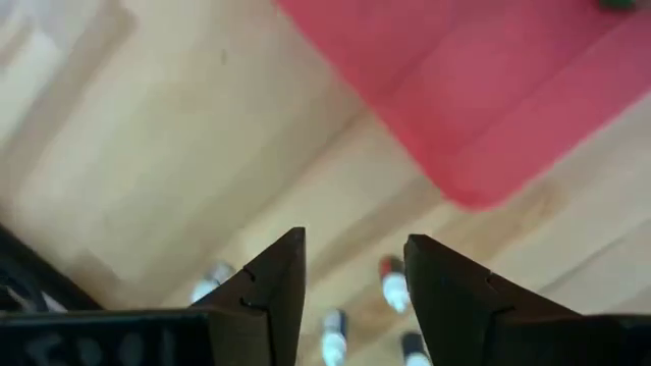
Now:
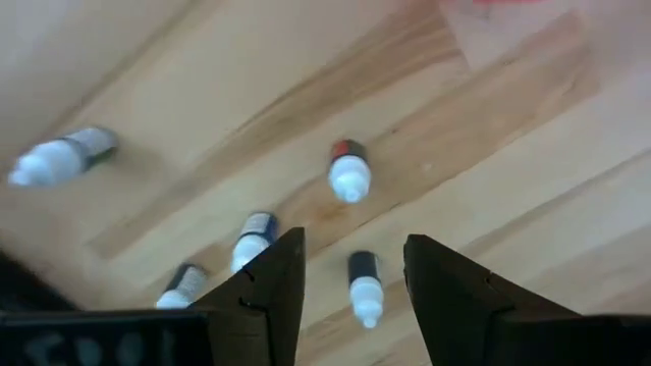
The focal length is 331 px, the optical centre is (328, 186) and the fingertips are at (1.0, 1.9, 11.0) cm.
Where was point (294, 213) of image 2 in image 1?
[358, 310]
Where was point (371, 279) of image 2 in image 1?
[420, 354]
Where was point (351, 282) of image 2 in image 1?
[406, 358]
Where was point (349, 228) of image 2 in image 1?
[399, 317]
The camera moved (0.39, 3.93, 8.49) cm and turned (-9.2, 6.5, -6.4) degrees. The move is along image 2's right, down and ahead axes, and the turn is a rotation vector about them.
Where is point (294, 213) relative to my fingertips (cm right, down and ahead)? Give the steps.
In image 1: (358, 310)
Lens distortion: small
Without the rotation = (358, 310) rotated by (9.2, -6.5, 6.4) degrees = (309, 253)
Disparity in y = 253 - 213 = 40 px
Pixels from centre = 253 - 186 = 67 px
Depth = (focal length · move down - pixels from centre · move ahead) / disparity = (331 · 3.93 - 67 · 8.49) / 40 = (1300.83 - 568.83) / 40 = 732 / 40 = 18.3 cm
Right of the camera = (x - centre x) · depth / focal length = (294 - 328) · 18.3 / 331 = -1.9 cm
Down from the camera = (y - centre y) · depth / focal length = (213 - 186) · 18.3 / 331 = 1.5 cm
Offset = (right, down, depth) - fingertips = (-1.9, 1.5, 18.3) - (1.0, 1.9, 11.0) = (-2.9, -0.4, 7.3) cm
Would closing now pinch that exact spot? no
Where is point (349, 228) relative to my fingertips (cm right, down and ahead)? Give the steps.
In image 1: (399, 317)
Lens distortion: small
Without the rotation = (399, 317) rotated by (9.2, -6.5, 6.4) degrees = (347, 262)
Disparity in y = 262 - 228 = 34 px
Pixels from centre = 262 - 186 = 76 px
Depth = (focal length · move down - pixels from centre · move ahead) / disparity = (331 · 3.93 - 76 · 8.49) / 34 = (1300.83 - 645.24) / 34 = 655.59 / 34 = 19.3 cm
Right of the camera = (x - centre x) · depth / focal length = (349 - 328) · 19.3 / 331 = 1.2 cm
Down from the camera = (y - centre y) · depth / focal length = (228 - 186) · 19.3 / 331 = 2.4 cm
Offset = (right, down, depth) - fingertips = (1.2, 2.4, 19.3) - (1.0, 1.9, 11.0) = (0.2, 0.5, 8.3) cm
Would closing now pinch that exact spot? no
